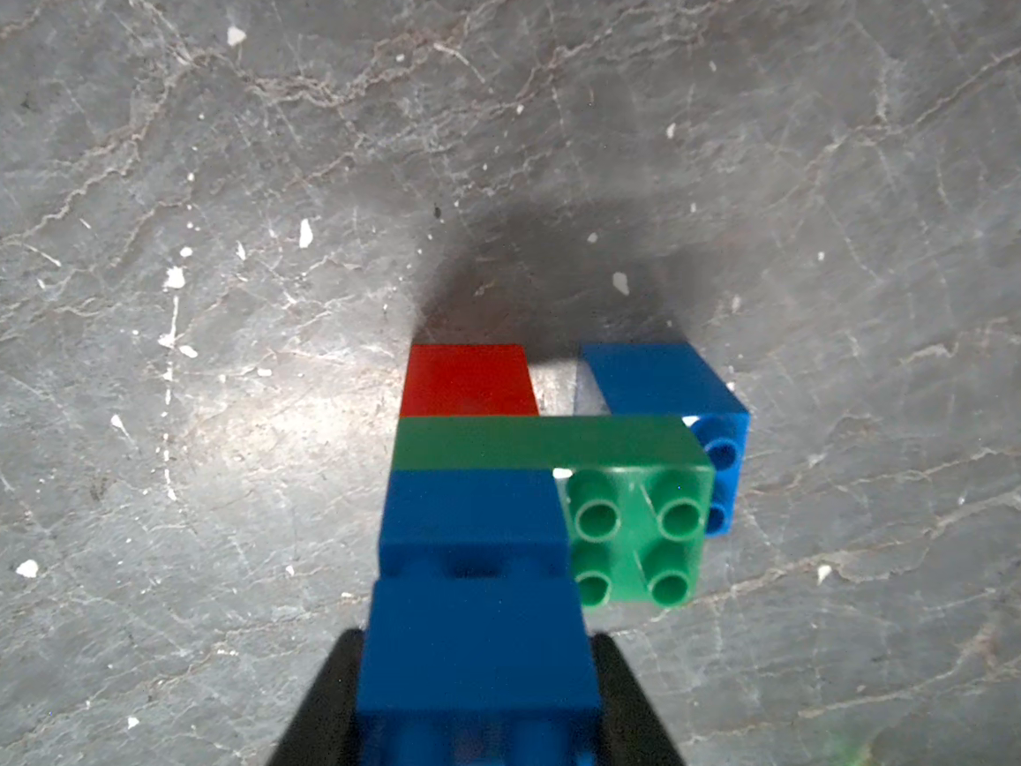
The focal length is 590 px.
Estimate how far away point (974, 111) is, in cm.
14.9
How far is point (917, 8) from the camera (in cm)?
14.0
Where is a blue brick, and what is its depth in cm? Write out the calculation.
Position in the image: (509, 679)
Edges: (356, 712), (599, 712)
Apparent size = 599 - 356 = 243 px
Real size ≈ 2.9 cm
Distance = focal length · real size / apparent size = 590 · 2.9 / 243 = 7.0 cm
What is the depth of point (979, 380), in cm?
17.8
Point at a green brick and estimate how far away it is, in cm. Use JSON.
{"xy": [639, 487], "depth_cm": 11.6}
